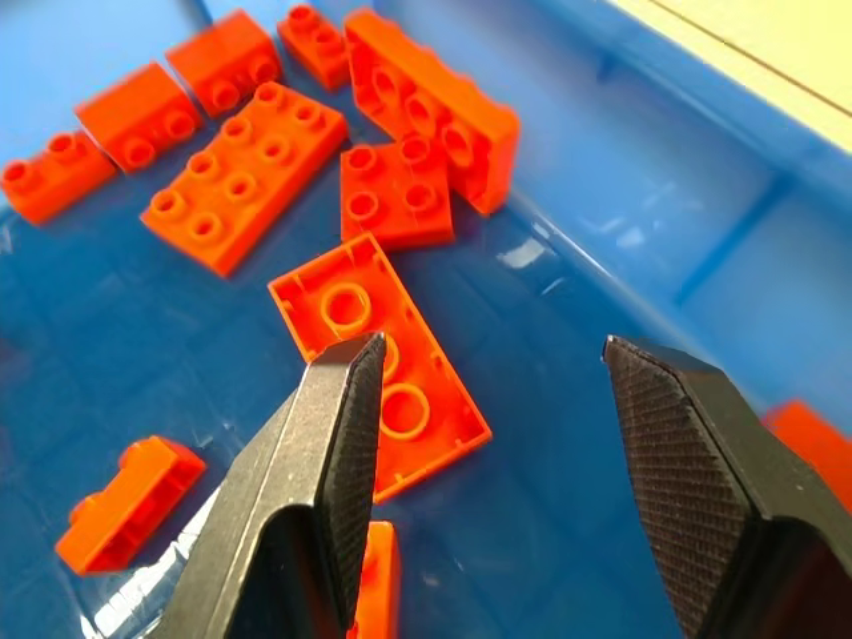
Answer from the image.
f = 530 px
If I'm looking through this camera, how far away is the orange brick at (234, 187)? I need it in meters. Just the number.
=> 0.166
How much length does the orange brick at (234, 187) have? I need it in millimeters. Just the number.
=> 65
